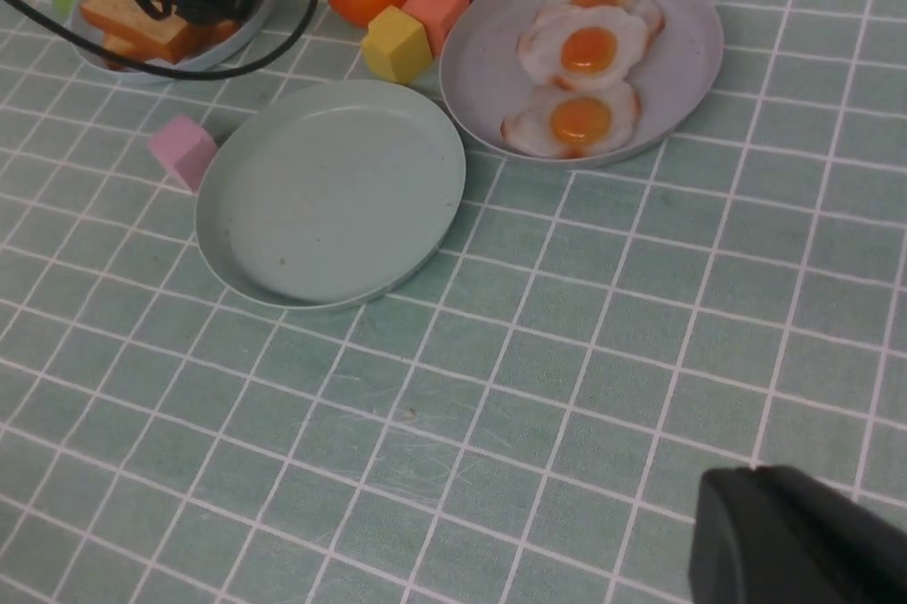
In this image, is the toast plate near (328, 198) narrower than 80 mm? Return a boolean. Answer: False
